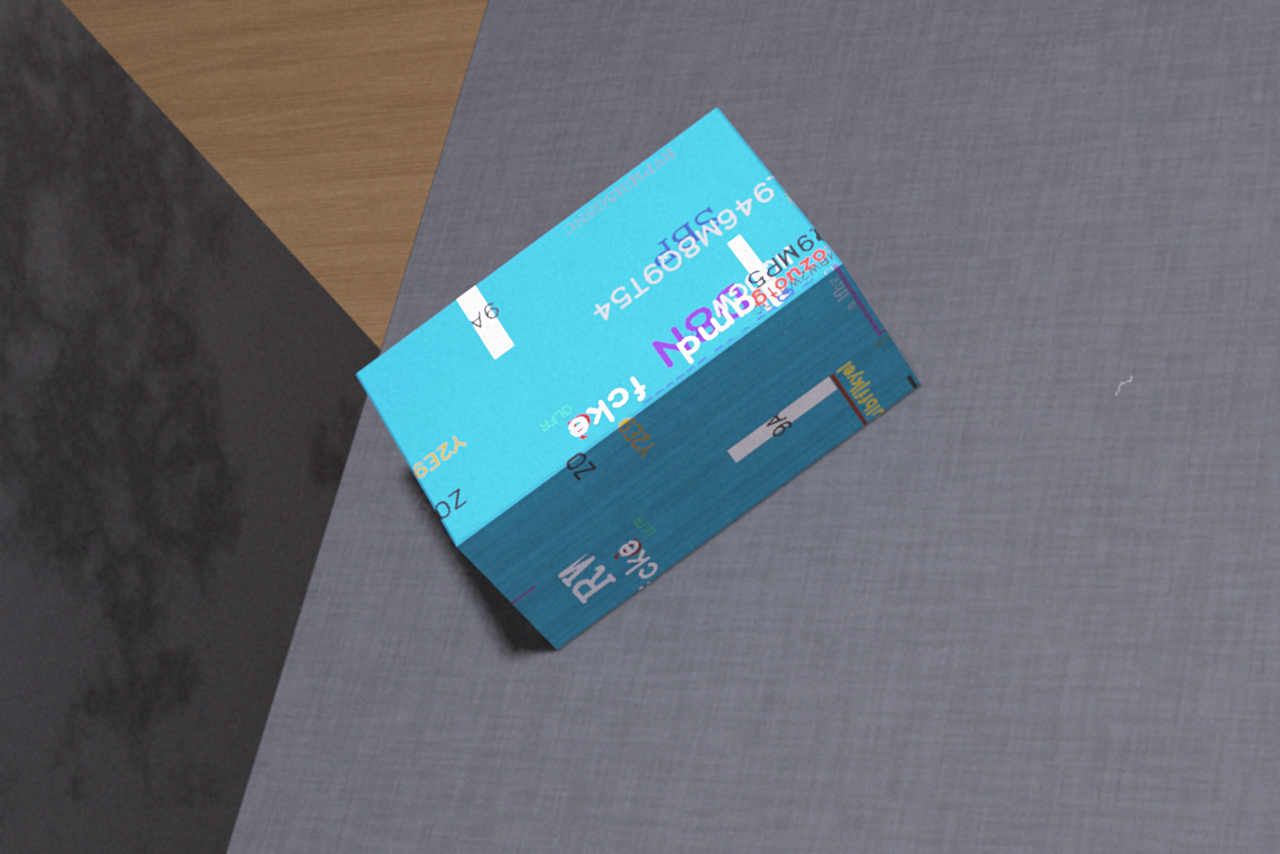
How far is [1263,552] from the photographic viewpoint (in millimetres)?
756

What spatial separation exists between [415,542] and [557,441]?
109mm

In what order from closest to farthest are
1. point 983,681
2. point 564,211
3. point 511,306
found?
1. point 983,681
2. point 511,306
3. point 564,211

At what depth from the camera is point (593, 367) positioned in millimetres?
799

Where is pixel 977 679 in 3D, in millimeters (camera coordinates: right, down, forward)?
(93, 69, 772)

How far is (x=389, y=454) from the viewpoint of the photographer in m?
0.907

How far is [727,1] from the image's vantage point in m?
0.948

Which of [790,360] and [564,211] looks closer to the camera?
[790,360]

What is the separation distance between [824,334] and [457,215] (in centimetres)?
19.5

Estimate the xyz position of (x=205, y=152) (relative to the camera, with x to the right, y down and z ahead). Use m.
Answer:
(-0.355, -0.225, 2.296)

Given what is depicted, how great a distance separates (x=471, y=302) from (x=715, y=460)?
0.288 feet

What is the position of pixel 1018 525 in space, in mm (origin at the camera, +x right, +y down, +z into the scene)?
(107, 28, 793)

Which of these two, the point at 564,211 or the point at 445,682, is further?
the point at 564,211

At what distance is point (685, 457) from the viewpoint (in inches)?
31.72

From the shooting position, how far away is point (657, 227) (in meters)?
0.816

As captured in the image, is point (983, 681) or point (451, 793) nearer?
point (983, 681)

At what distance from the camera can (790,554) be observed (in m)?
0.820

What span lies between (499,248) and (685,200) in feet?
0.429

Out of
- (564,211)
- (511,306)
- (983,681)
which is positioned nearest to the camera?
(983,681)

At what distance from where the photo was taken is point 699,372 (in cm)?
78.5

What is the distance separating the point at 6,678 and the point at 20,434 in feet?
0.339

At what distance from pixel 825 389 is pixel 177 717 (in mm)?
560

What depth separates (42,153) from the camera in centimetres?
120.9
